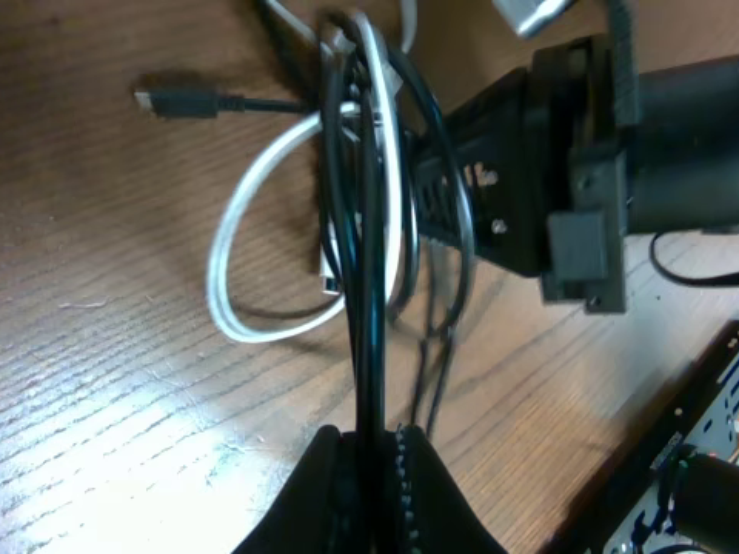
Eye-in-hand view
Input: the surface at (305,74) or the surface at (588,246) nearer to camera
A. the surface at (305,74)
B. the surface at (588,246)
Output: B
Input: camera to the surface at (322,407) distance pls
A. 44.7 centimeters
B. 11.7 centimeters
C. 22.9 centimeters
Output: C
Input: At what distance from the camera does the surface at (236,276) appear?
A. 5.6 centimeters
B. 13.1 centimeters
C. 8.6 centimeters
D. 20.0 centimeters
Output: D
Input: Need depth of the surface at (79,420) from the camera.
A. 9.2 centimeters
B. 17.3 centimeters
C. 32.4 centimeters
D. 4.9 centimeters
Output: B
Input: How far off is the surface at (154,365) from whoever took this picture?
A. 9.1 centimeters
B. 4.5 centimeters
C. 18.5 centimeters
Output: C
Input: Quick one: depth of the surface at (133,53)?
A. 8.0 centimeters
B. 3.7 centimeters
C. 17.3 centimeters
D. 37.2 centimeters
Output: C
